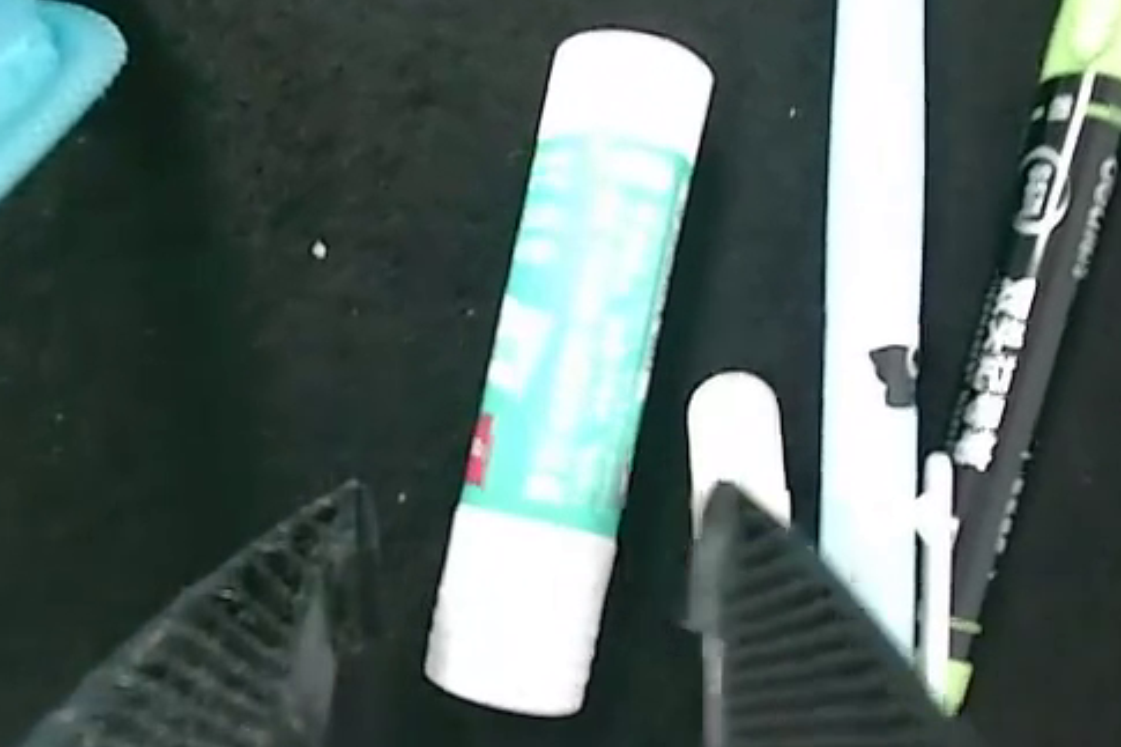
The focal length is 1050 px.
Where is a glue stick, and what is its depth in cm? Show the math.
Location: (572, 375)
Edges: (498, 709), (639, 30)
Size in pixels = √((639 − 498)² + (709 − 30)²) = 693 px
Actual size ≈ 8.8 cm
Distance from the camera = focal length × actual size / size in pixels = 1050 × 8.8 / 693 = 13.3 cm
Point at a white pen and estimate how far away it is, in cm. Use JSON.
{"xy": [874, 237], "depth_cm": 13.6}
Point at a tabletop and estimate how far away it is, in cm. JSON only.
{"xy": [322, 75], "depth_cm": 15.5}
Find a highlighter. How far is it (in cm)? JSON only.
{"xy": [1059, 285], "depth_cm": 13.4}
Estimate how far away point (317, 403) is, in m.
0.15
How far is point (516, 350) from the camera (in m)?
0.13
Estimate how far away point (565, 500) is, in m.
0.13
